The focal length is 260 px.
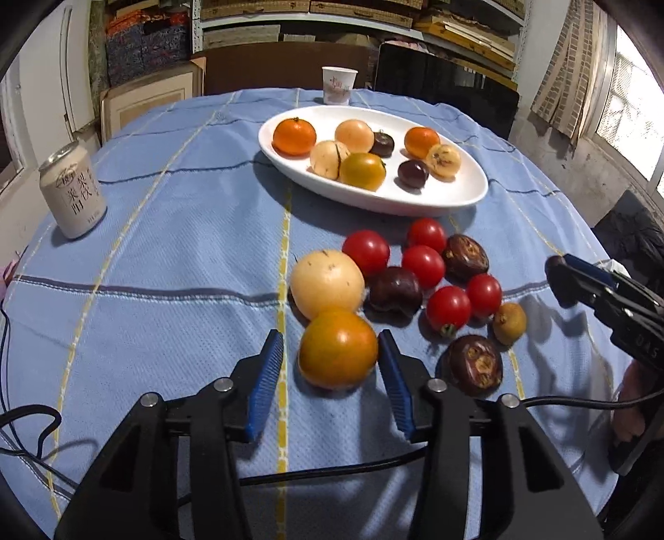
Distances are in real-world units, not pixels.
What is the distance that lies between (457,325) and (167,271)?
19.4cm

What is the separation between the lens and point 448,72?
6.123 feet

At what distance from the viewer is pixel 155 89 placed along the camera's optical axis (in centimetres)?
80.4

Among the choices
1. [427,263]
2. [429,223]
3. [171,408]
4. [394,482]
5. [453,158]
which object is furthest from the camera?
[453,158]

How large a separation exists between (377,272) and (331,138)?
0.737 ft

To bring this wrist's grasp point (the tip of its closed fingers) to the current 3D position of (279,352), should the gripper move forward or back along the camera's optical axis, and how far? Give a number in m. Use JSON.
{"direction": "back", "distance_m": 0.018}

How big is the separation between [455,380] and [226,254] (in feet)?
0.547

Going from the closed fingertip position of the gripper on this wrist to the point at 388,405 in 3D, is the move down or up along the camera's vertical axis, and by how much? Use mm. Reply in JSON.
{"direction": "down", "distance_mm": 34}

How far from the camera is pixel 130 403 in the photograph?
3.86 inches

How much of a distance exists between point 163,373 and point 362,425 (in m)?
0.112

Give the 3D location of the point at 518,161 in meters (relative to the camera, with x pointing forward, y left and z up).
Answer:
(0.390, -0.404, 0.239)

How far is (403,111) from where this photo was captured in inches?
19.40

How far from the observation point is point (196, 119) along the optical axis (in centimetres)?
36.5

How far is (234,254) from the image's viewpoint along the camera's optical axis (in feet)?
0.567

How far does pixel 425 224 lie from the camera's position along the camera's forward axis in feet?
0.579

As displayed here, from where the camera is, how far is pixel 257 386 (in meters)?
0.076

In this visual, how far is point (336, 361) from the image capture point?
0.340ft

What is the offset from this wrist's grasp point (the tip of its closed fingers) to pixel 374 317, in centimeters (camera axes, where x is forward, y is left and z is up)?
(2.3, -2.9, 0.8)

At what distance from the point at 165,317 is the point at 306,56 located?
1.352 m

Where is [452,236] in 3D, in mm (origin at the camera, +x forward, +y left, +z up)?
(184, -98, 29)

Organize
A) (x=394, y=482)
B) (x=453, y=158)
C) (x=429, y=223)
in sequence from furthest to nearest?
(x=453, y=158) → (x=429, y=223) → (x=394, y=482)

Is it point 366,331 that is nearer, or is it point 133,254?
point 366,331

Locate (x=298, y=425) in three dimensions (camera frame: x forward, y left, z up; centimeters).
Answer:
(10.9, 1.5, -7.4)

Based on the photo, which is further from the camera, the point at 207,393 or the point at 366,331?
the point at 366,331

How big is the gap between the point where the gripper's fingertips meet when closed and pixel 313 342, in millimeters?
23

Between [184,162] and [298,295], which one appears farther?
[184,162]

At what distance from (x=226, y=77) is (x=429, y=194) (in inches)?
50.27
